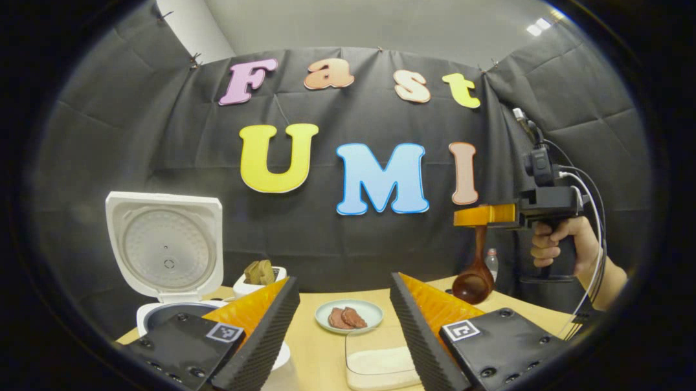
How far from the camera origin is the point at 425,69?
3.025 feet

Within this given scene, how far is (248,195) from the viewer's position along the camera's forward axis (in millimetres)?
794

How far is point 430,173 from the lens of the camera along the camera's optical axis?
860 mm

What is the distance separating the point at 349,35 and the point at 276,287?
103.32 inches

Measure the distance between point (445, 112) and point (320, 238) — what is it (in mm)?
916

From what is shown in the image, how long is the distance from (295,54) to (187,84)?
700 millimetres

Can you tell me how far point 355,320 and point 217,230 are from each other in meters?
0.51

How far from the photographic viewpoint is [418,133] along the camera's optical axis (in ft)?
2.88

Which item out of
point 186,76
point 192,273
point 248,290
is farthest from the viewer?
point 186,76

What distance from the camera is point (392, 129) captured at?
0.87 metres

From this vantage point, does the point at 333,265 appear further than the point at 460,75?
No

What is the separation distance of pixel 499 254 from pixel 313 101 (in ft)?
4.01

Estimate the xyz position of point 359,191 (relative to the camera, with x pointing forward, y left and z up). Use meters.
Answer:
(0.832, -0.045, 0.016)

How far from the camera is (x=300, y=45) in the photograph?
181.9 centimetres

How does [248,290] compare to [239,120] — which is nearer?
[248,290]

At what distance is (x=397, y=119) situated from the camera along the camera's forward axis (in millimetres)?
879

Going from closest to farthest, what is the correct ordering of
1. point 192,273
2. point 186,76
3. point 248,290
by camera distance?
point 192,273 → point 248,290 → point 186,76

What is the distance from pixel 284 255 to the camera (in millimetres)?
795

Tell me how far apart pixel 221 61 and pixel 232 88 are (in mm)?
347

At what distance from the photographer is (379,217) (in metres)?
0.84

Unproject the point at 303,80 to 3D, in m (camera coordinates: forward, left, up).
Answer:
(0.870, 0.215, 0.652)

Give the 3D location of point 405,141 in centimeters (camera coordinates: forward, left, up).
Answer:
(87.0, -25.9, 27.2)

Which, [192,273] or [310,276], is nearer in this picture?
[192,273]
